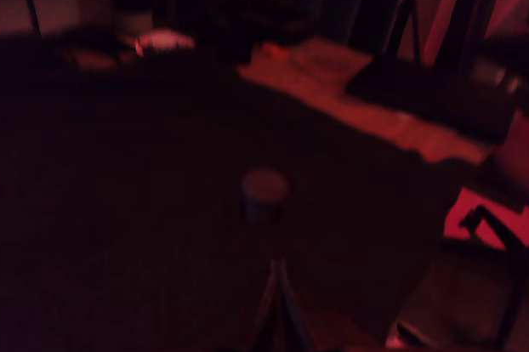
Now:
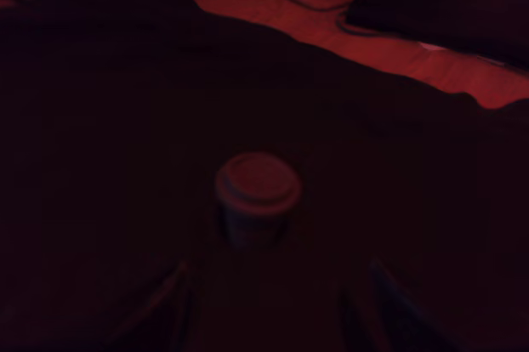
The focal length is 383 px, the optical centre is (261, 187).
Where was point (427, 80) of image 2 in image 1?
[394, 138]
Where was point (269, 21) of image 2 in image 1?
[289, 88]
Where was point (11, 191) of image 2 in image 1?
[124, 180]
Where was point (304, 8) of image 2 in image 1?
[316, 79]
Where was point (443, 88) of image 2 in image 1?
[404, 144]
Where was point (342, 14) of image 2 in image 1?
[343, 86]
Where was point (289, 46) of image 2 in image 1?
[299, 107]
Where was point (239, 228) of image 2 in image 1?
[252, 209]
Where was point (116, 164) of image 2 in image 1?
[183, 171]
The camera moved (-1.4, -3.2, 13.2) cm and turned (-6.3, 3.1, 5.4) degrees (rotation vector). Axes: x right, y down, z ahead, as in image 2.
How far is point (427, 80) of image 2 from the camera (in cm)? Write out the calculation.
Same point in image 1: (394, 138)
Lens distortion: small
Corrected for the turn = (394, 138) rotated by (6.3, -3.1, -5.4) degrees = (367, 84)
Shift in x = 367 - 427 = -60 px
Pixels from centre = 367 - 261 = 106 px
Depth = (focal length * move right - pixels from centre * move ahead) / shift = (383 * (-1.4) - 106 * 13.2) / (-60) = (-536.2 - 1399.2) / (-60) = -1935.4 / (-60) = 32.3 cm
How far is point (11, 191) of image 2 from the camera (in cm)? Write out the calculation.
Same point in image 1: (124, 180)
Lens distortion: small
Corrected for the turn = (124, 180) rotated by (6.3, -3.1, -5.4) degrees = (97, 151)
Shift in x = 97 - 11 = 86 px
Pixels from centre = 97 - 261 = -164 px
Depth = (focal length * move right - pixels from centre * move ahead) / shift = (383 * (-1.4) - (-164) * 13.2) / 86 = (-536.2 - (-2164.8)) / 86 = 1628.6 / 86 = 18.9 cm
